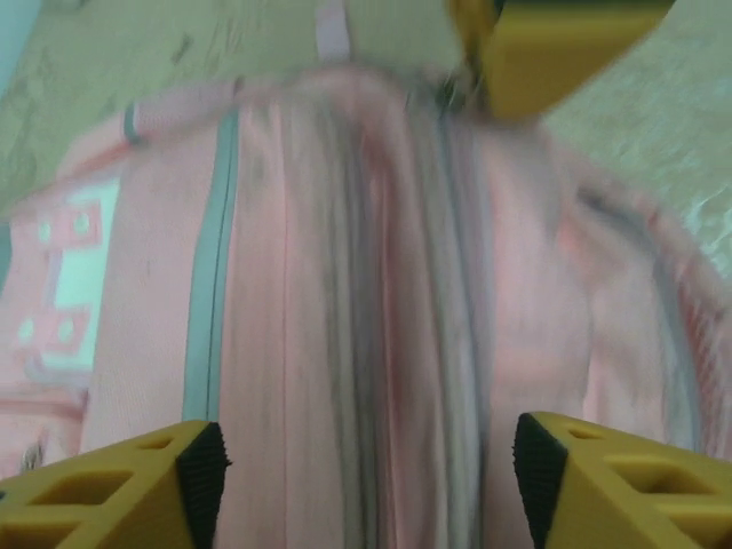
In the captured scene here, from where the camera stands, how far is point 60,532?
0.189 ft

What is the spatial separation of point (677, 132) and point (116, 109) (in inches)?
17.60

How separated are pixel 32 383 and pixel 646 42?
38.7 centimetres

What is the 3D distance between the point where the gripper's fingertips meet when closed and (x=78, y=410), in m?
0.190

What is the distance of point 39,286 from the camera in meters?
0.263

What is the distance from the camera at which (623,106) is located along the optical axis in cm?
24.1

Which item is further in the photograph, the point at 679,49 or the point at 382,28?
the point at 382,28

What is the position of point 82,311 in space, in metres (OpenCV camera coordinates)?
(-0.151, 0.022, 0.240)

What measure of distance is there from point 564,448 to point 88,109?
1.673 ft

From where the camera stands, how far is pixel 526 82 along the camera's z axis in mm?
107

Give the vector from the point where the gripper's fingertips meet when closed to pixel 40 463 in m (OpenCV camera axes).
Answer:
(-0.163, 0.063, 0.129)

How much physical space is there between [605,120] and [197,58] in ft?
1.107

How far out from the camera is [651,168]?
0.226 metres

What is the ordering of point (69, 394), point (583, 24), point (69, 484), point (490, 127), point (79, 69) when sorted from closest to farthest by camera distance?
point (69, 484), point (583, 24), point (490, 127), point (69, 394), point (79, 69)

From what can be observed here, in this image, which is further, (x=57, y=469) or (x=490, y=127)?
(x=490, y=127)

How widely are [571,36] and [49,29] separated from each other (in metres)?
0.637

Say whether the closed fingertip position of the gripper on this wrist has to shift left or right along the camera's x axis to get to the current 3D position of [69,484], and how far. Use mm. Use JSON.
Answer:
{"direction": "left", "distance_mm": 46}

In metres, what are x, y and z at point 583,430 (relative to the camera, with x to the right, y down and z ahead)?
(0.040, 0.029, 0.080)

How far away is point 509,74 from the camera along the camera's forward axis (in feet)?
0.339

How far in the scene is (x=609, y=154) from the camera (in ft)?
0.774

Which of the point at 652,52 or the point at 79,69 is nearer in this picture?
the point at 652,52

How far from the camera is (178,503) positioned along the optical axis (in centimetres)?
7.5

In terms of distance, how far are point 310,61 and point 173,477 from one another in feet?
1.096

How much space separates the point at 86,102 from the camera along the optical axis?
17.35 inches

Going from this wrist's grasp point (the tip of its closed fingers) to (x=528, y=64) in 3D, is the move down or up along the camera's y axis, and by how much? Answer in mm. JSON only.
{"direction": "up", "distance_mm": 81}

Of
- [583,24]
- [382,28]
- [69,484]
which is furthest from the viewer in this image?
[382,28]

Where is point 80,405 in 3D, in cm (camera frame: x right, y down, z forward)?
(-13.9, 6.6, 21.8)
